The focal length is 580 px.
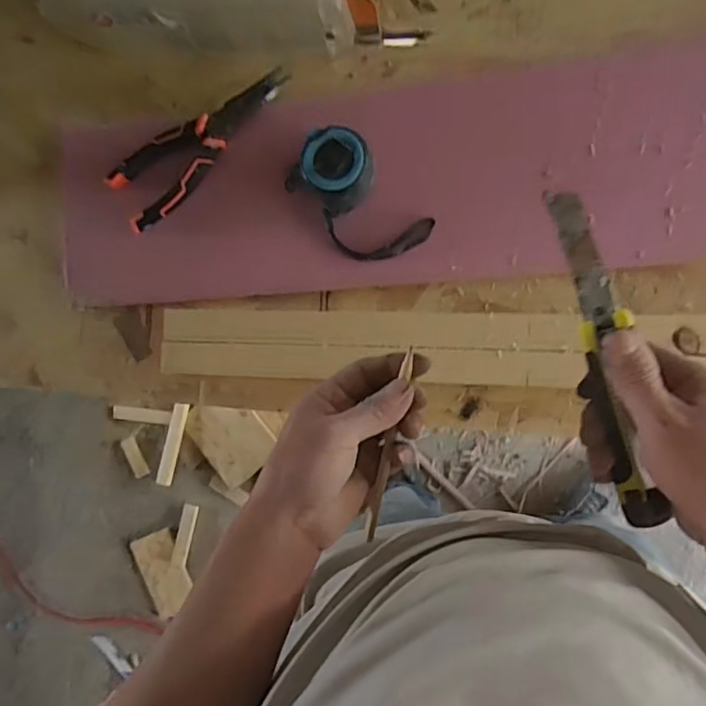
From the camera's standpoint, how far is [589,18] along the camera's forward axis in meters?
0.511

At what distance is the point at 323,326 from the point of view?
518 millimetres

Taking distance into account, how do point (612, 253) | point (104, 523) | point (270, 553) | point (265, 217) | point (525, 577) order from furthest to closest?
point (104, 523) > point (265, 217) > point (612, 253) > point (270, 553) > point (525, 577)

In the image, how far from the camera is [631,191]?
0.477m

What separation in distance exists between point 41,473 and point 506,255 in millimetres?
1471

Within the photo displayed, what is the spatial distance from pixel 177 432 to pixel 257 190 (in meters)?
0.990

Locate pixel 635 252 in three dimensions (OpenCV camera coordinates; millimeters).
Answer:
(229, -79, 474)

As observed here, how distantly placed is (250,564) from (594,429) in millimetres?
222

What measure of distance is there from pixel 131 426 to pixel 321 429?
1.238 meters

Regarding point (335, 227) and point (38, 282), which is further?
point (38, 282)

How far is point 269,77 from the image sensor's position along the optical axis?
1.776 ft

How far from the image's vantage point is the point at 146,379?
553mm

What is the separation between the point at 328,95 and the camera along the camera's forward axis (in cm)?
54.0

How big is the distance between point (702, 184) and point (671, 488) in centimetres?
27.7

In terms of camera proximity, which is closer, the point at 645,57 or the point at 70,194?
the point at 645,57

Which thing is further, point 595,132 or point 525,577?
point 595,132

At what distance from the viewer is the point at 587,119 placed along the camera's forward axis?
48.9cm

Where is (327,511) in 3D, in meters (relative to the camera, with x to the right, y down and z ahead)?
(-0.015, 0.094, 0.337)

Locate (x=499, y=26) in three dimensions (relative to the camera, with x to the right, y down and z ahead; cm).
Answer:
(12.7, -28.0, 52.8)

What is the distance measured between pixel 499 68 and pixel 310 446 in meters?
0.383

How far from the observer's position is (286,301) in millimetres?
537

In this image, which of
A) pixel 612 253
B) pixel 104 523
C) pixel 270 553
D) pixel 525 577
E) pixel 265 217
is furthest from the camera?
pixel 104 523

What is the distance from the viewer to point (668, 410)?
0.301m
